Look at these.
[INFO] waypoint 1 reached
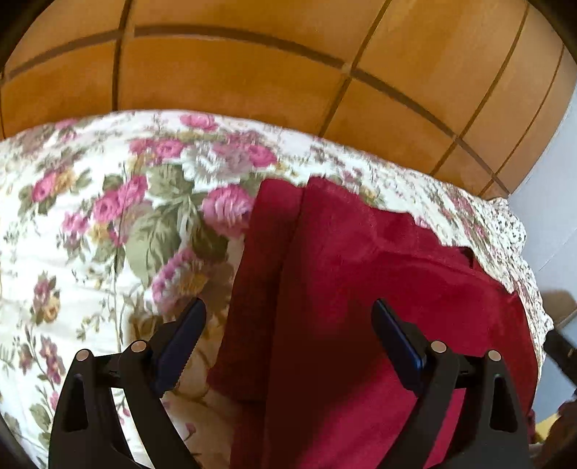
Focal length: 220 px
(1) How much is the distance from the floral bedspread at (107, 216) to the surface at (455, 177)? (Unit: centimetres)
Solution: 86.2
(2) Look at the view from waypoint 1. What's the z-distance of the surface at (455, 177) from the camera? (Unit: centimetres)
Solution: 58.6
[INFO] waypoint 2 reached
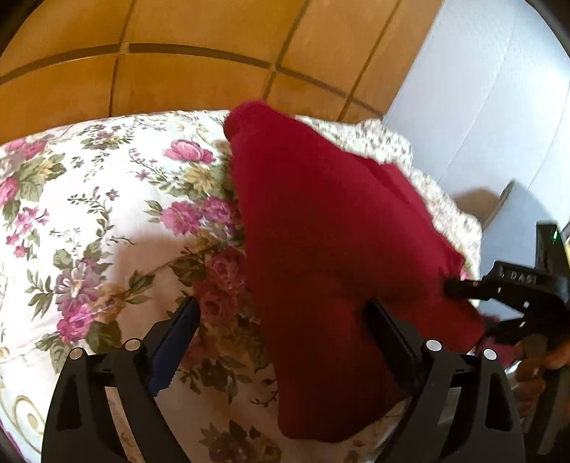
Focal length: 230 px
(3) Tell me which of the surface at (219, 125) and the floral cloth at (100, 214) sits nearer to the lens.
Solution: floral cloth at (100, 214)
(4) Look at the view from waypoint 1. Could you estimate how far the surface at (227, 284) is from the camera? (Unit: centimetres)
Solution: 15.3
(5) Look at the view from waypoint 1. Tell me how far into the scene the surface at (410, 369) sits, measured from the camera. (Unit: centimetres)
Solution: 6.3
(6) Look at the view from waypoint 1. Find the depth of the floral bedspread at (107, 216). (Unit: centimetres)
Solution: 14.2
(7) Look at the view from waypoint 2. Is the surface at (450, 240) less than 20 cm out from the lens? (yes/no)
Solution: no
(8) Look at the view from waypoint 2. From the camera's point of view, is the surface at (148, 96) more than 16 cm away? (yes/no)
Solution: yes
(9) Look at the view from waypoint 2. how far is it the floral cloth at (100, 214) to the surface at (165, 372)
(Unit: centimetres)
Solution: 15.8
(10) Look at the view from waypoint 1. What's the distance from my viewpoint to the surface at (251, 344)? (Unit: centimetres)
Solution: 11.8
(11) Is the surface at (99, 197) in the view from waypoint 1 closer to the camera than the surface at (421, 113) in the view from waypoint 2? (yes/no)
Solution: yes
